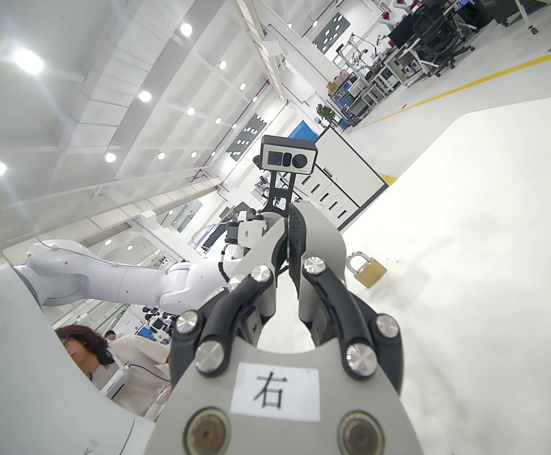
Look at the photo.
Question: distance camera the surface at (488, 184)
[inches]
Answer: 11 inches

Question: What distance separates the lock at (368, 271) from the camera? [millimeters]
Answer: 329 millimeters

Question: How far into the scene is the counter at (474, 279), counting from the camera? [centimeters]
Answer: 21 centimeters

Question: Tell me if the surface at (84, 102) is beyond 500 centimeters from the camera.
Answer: No

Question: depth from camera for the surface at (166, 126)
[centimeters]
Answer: 433 centimeters

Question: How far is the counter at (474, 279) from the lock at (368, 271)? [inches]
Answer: 5 inches

